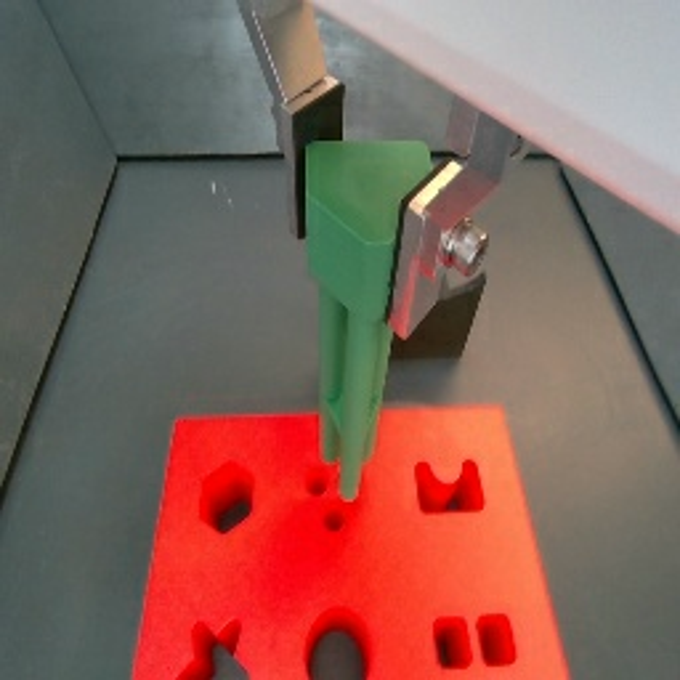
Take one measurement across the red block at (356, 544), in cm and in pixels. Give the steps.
Actual span ~ 22.6 cm
Opposite edges: (158, 544), (535, 544)
Apparent span = 535 - 158 = 377 px
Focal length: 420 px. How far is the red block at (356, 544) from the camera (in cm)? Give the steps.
Distance = focal length * actual span / apparent span = 420 * 22.6 / 377 = 25.2 cm
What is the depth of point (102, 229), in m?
0.445
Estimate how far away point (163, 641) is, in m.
0.222
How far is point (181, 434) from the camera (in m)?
0.280
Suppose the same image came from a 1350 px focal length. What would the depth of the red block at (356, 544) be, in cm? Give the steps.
Distance = focal length * actual span / apparent span = 1350 * 22.6 / 377 = 80.9 cm
